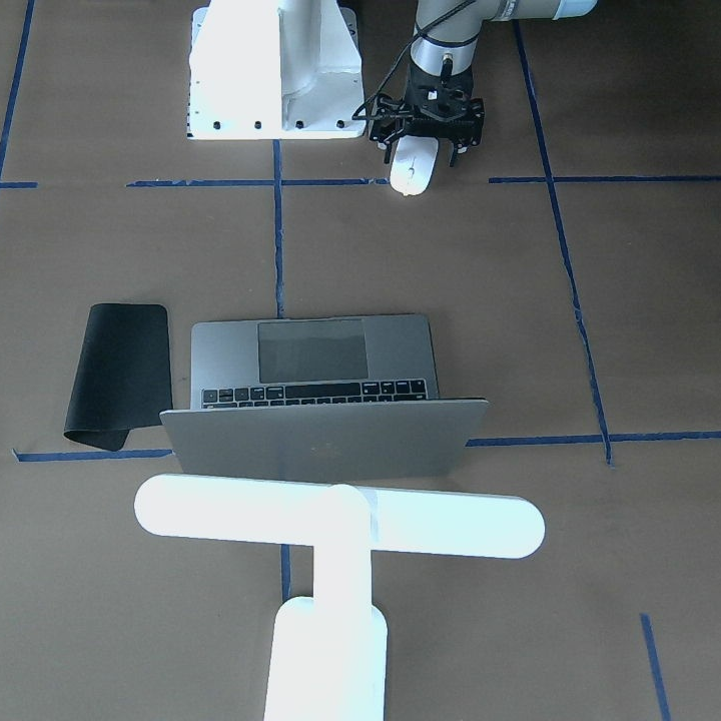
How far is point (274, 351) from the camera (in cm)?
87.9
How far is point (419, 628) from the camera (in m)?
0.759
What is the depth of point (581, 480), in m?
0.839
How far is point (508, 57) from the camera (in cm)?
112.4
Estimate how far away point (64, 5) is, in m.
1.126
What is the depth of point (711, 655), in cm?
75.8
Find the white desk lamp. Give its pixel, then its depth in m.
(328, 653), 0.422 m
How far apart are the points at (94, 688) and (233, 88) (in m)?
0.833
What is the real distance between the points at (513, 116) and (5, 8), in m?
0.831
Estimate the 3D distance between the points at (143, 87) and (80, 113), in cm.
10.6
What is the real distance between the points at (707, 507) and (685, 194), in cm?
46.8
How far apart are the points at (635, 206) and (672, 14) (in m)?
0.430
